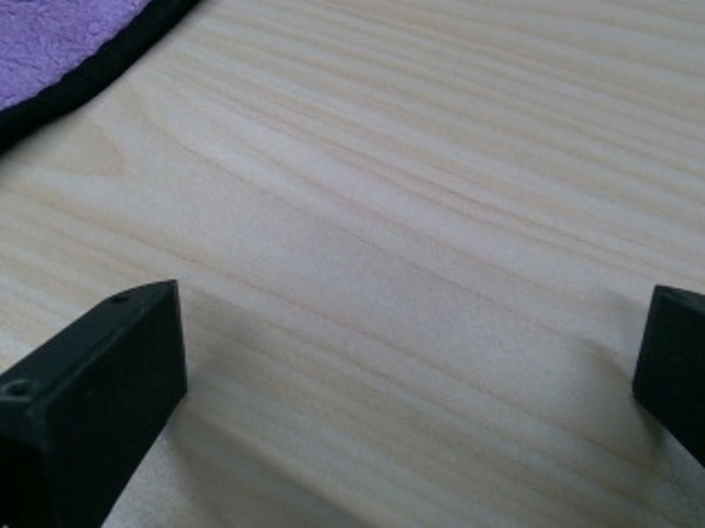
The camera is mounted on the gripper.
Between the point at (642, 284) and the point at (567, 146), what's the distance, in cm? Answer: About 4.1 centimeters apart.
Report the depth value at the point at (122, 504). (Unit: cm) Answer: 8.9 centimeters, roughly.
Depth to the point at (82, 38), please. (Unit: cm) Answer: That's 14.1 centimeters.
Based on this photo, what's the distance between the point at (122, 504) and the point at (82, 38), in cm? Answer: Roughly 12.8 centimeters in a straight line.
From the camera, how far is the point at (569, 111), in cm? Answer: Around 13.2 centimeters.
Nearer to camera: the point at (567, 146), or the point at (221, 34)? Answer: That would be the point at (567, 146).
Give the depth of the point at (210, 243) relative to the camera. (Unit: cm) Answer: Roughly 11.4 centimeters.
